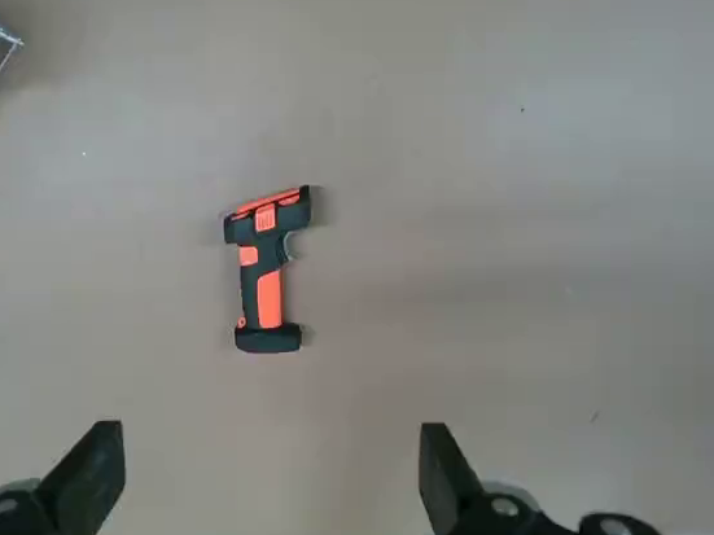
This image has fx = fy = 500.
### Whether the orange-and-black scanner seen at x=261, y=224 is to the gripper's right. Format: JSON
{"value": false}

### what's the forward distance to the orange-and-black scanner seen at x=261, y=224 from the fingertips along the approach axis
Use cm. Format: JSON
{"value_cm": 39.6}

